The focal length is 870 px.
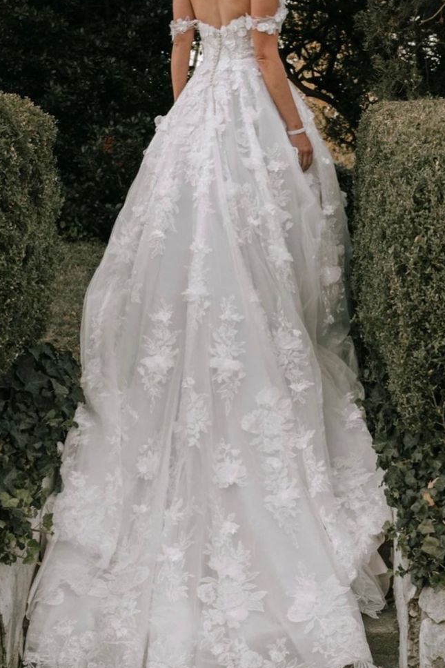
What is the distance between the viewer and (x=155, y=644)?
116 inches

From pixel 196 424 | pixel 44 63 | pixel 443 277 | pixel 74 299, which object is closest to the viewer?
pixel 443 277

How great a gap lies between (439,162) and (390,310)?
1.73 ft

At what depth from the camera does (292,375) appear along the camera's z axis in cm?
350

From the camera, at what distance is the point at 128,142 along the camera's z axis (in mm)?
7279

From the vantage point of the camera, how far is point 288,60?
26.9 feet

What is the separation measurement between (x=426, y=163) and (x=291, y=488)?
1272mm

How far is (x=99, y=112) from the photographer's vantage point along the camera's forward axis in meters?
7.47

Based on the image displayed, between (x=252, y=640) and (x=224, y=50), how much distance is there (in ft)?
8.13

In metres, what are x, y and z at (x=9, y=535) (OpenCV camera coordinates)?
(-0.70, 0.66, 2.84)

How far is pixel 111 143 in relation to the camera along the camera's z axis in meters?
7.29

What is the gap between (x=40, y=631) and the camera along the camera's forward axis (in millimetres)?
3053

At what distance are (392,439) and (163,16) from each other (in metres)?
5.25

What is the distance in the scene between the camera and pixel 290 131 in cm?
386

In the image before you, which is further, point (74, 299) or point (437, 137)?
point (74, 299)

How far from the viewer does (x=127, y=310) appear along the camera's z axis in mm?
3608

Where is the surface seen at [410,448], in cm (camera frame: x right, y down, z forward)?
(67, 41, 310)

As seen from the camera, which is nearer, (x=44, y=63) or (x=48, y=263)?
(x=48, y=263)

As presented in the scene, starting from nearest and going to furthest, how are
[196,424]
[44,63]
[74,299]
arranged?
[196,424] < [74,299] < [44,63]

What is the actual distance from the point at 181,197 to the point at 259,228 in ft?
1.18

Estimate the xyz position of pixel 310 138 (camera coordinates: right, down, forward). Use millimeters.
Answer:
(405, -896, 3985)

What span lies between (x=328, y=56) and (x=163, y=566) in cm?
606

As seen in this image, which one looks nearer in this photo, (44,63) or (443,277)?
(443,277)
